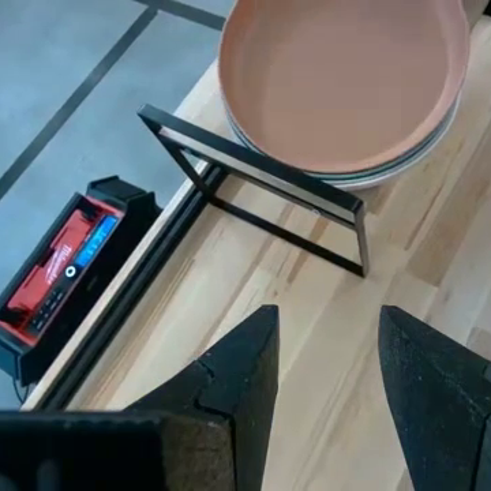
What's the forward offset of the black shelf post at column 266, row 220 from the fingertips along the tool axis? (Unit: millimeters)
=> 391 mm
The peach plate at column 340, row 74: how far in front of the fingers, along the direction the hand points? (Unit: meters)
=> 0.279 m
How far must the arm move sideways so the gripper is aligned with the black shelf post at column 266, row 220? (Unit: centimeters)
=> 4.4 cm to the left
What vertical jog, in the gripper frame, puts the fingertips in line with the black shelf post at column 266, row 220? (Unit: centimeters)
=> 8.6 cm down
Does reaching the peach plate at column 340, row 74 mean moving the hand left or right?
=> right
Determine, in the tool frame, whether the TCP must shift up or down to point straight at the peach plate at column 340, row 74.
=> up
